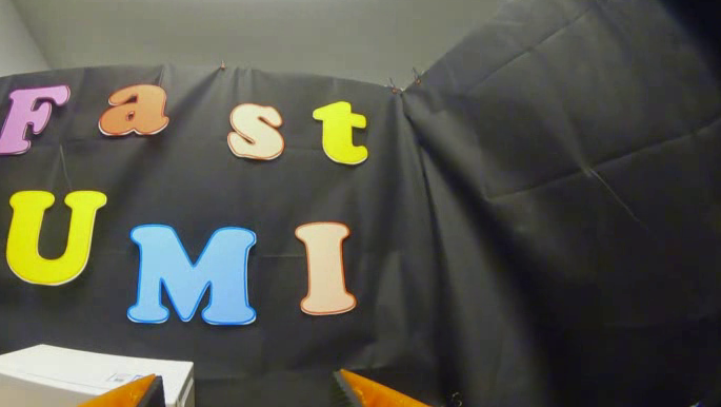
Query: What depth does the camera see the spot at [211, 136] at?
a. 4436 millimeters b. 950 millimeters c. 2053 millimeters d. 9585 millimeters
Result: b
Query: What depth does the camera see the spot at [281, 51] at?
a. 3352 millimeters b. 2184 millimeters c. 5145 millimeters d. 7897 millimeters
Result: b
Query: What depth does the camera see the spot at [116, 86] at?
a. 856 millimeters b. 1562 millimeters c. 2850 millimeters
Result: a
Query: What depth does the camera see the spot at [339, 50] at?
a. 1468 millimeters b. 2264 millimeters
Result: b
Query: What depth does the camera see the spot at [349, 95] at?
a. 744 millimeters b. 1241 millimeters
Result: b
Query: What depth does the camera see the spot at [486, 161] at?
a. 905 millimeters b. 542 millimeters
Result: a
